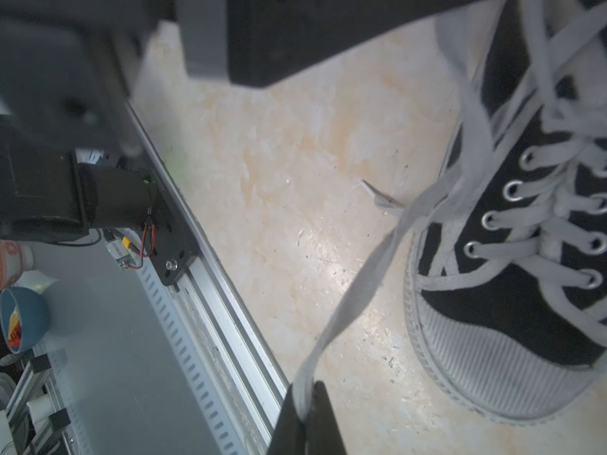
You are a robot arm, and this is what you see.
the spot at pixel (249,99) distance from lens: 237 millimeters
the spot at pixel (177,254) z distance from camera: 276 millimeters
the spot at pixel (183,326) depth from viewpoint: 291 millimeters
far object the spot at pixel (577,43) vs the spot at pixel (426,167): the spot at pixel (426,167)
